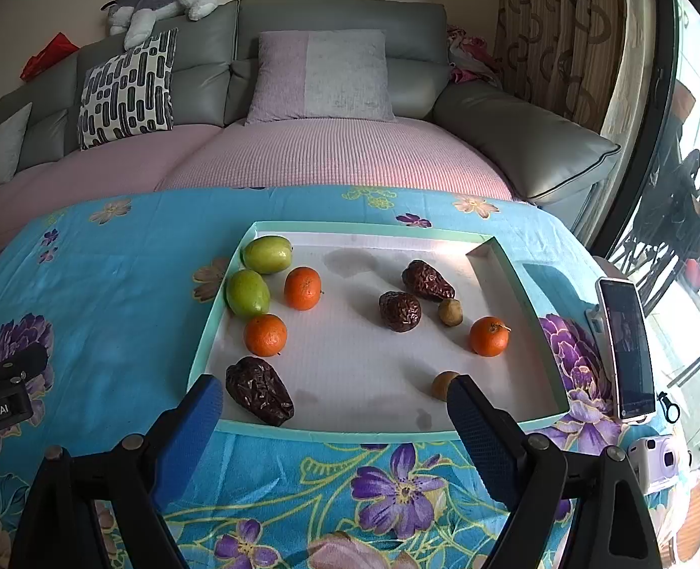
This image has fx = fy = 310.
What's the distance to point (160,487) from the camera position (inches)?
About 2.1 in
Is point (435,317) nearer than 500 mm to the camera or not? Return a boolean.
True
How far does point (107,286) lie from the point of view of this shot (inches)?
About 11.2 in
